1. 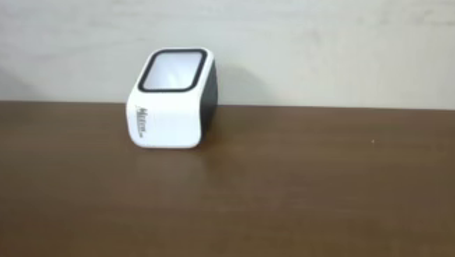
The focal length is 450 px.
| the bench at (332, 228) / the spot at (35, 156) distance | 38.5cm |
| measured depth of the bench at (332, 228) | 38.5cm |
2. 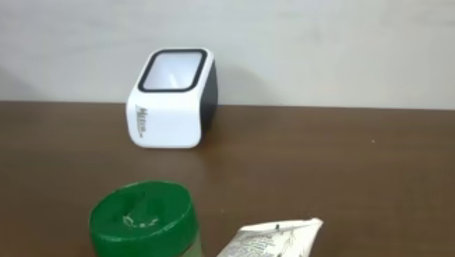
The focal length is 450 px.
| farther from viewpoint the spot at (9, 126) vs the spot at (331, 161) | the spot at (9, 126) |
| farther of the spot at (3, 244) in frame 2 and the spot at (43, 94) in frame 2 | the spot at (43, 94) in frame 2 |
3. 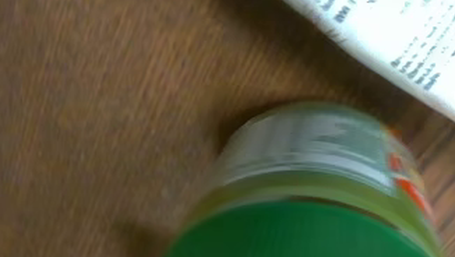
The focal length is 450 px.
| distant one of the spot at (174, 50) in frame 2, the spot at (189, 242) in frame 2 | the spot at (174, 50) in frame 2 |
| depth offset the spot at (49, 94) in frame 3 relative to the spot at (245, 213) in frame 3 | 8.1cm |
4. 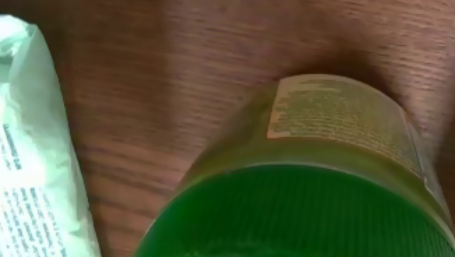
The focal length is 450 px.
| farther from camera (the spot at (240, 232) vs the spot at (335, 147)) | the spot at (335, 147) |
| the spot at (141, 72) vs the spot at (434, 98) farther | the spot at (141, 72) |
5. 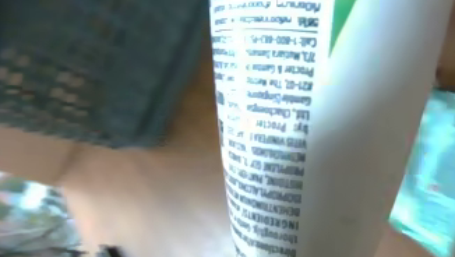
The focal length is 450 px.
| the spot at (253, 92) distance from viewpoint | 5.4cm |
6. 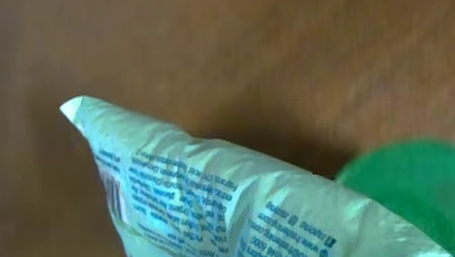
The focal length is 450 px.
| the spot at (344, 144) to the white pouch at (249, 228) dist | 14.9cm |
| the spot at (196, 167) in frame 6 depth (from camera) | 10.2cm |
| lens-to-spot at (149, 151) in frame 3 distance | 16.2cm |
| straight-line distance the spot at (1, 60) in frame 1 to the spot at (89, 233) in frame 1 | 44.4cm |
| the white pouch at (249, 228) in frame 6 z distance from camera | 8.5cm |
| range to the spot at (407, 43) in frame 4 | 12.1cm |
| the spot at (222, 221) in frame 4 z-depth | 6.6cm |
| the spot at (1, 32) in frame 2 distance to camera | 73.0cm |
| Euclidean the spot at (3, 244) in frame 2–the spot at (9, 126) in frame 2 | 29.7cm |
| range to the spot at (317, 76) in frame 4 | 12.5cm |
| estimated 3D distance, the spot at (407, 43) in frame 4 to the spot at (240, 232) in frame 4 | 8.5cm |
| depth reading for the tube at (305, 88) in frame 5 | 5.2cm |
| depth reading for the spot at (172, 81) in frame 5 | 71.0cm |
